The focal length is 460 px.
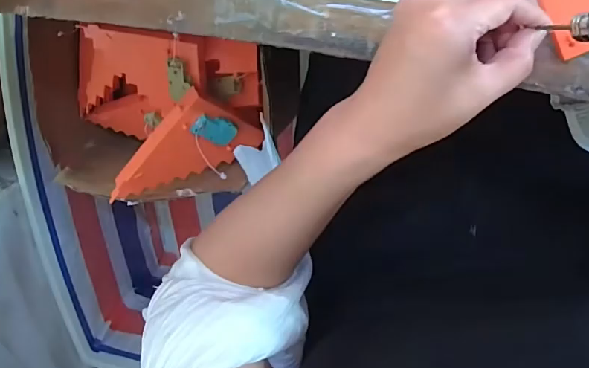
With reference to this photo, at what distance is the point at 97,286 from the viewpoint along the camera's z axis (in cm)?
105.3

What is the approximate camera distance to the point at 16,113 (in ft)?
2.488

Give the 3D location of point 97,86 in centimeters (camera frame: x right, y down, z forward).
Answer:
(-31.3, -13.3, 64.9)

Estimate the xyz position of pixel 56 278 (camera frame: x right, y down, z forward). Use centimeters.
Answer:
(-54.8, 21.7, 91.2)

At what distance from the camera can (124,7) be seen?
311 millimetres

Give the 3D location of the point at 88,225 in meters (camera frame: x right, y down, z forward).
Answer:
(-0.505, 0.109, 1.022)

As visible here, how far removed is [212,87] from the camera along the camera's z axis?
0.607 metres

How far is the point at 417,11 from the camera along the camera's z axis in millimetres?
206

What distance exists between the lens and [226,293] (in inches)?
11.97

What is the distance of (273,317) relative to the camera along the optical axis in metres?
0.294

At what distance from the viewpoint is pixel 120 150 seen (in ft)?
2.615

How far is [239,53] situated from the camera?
56.8cm
